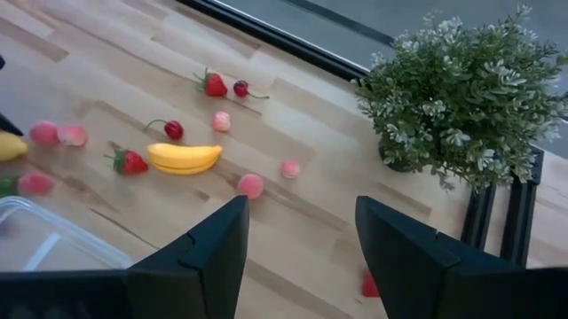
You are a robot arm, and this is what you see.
(1) Fingertips to the strawberry near (129,165): how far?
Solution: 322 mm
